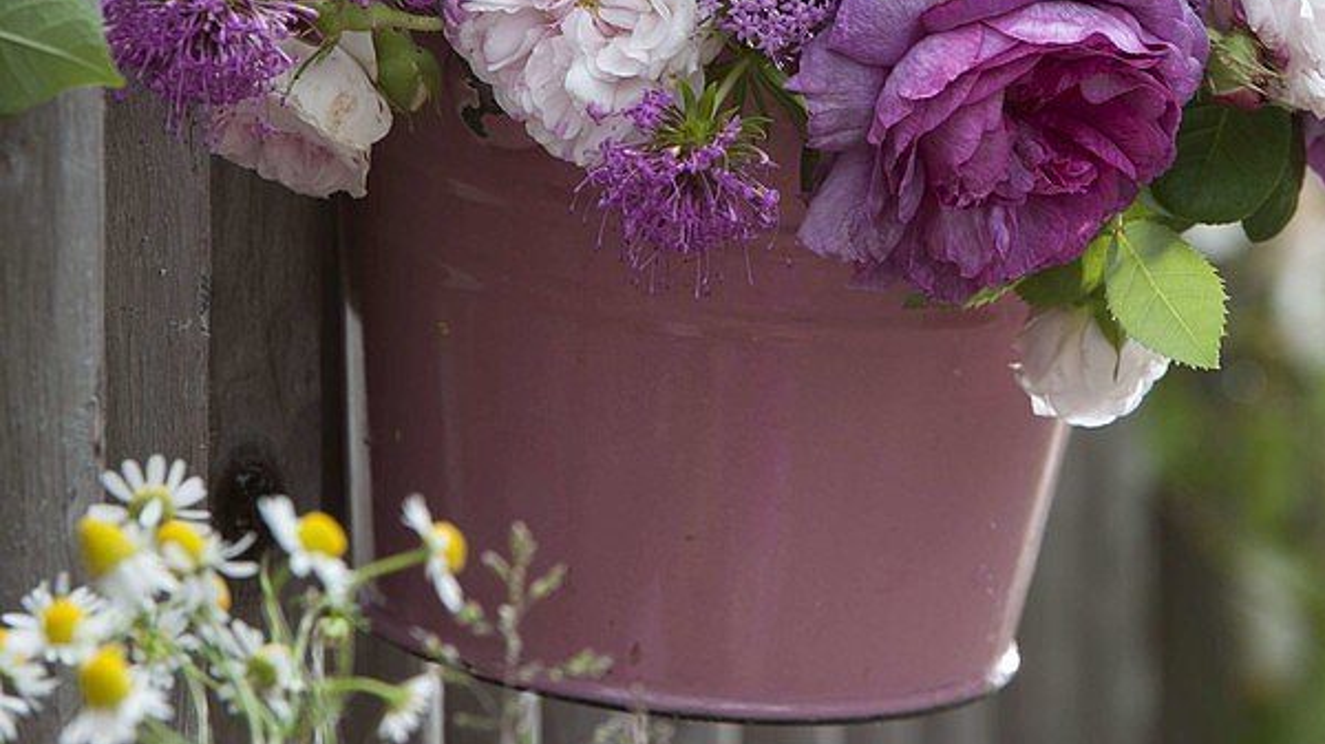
the pink metal bucket measured length (metres) ... 0.150
distance from camera to the pink metal bucket (metres) ... 0.783
